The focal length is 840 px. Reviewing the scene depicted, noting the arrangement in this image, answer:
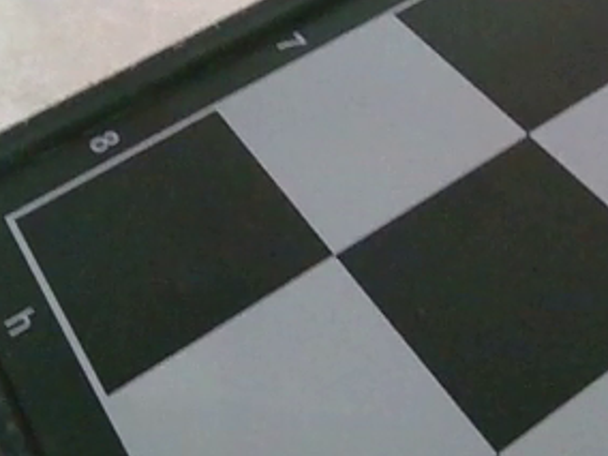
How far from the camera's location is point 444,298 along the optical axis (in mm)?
126

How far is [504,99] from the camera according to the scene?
0.15 meters

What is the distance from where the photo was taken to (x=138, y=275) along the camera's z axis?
13.6 cm

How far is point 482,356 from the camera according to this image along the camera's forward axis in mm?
120

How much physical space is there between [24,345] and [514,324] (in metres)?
0.07

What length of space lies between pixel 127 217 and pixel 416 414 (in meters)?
0.06

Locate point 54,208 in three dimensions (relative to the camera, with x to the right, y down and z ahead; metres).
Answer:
(-0.042, -0.003, 0.146)

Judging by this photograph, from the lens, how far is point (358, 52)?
0.16m

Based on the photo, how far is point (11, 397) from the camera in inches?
5.00

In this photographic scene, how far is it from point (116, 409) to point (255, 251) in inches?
1.25

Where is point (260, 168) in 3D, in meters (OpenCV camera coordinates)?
(-0.007, -0.010, 0.146)

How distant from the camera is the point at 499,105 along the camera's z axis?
146 mm

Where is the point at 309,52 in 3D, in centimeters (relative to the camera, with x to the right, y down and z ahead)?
(0.1, -3.4, 16.0)

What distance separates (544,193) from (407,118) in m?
0.03

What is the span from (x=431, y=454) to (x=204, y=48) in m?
0.09

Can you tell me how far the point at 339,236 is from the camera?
5.32 inches

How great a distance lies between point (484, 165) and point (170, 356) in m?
0.06

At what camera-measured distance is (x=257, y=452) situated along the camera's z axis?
0.384 ft
